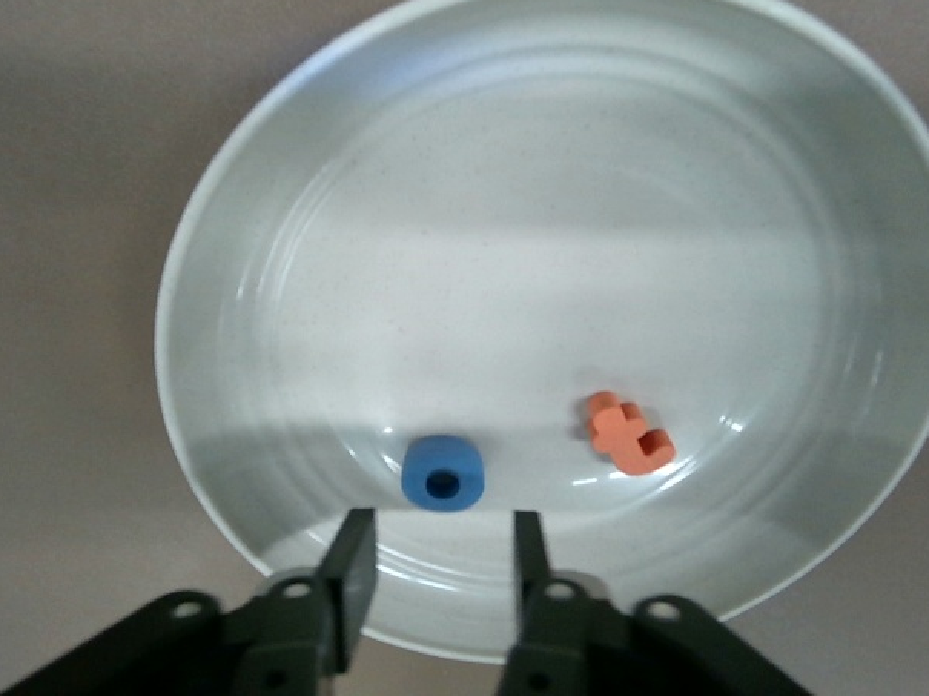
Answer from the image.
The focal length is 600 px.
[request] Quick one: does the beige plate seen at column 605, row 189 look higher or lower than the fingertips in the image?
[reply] higher
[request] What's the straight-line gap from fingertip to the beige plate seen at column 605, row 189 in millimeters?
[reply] 104 millimeters
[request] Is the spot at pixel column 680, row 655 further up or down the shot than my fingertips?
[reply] down
